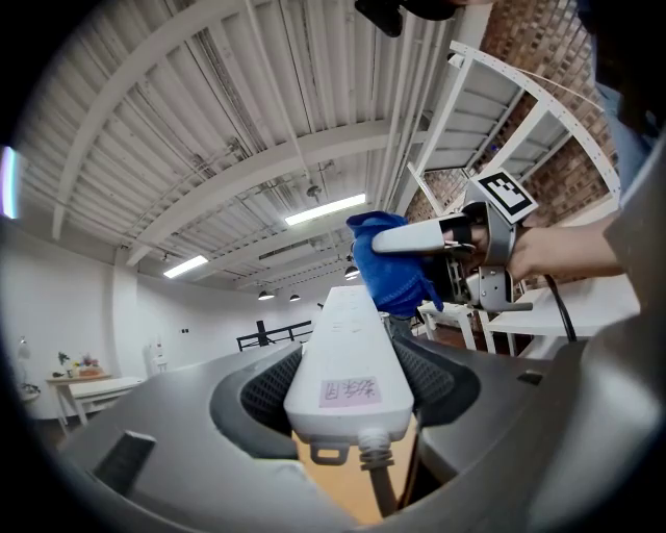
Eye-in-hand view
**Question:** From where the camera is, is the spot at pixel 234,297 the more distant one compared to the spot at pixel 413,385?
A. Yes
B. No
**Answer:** A

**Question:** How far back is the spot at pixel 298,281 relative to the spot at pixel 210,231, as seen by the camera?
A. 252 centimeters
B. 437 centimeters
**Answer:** A

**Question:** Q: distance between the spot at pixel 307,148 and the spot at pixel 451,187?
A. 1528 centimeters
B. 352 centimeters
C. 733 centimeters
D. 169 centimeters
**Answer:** D

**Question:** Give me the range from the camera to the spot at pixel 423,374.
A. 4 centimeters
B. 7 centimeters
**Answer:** B

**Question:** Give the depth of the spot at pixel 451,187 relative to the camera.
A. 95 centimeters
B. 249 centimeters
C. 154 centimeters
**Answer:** C

